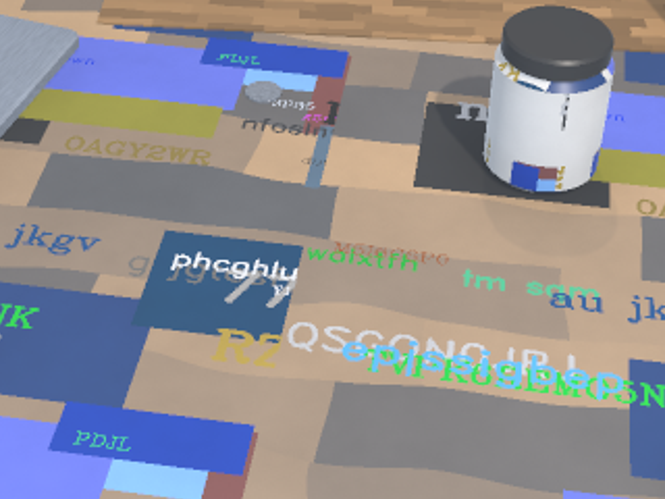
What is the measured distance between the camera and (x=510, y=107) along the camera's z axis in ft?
2.997

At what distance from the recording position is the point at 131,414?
0.791 metres

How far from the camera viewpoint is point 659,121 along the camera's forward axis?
3.324 ft

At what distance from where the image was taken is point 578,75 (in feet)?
2.917

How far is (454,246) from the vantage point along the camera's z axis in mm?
905

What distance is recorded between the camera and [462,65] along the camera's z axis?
3.475 ft

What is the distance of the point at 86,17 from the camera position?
109.3 centimetres
